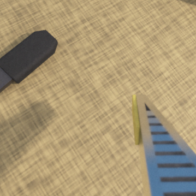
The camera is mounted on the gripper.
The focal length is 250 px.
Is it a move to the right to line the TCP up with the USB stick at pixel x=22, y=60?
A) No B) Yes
A
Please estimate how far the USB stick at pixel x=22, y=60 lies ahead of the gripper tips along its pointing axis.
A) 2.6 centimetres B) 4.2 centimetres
B
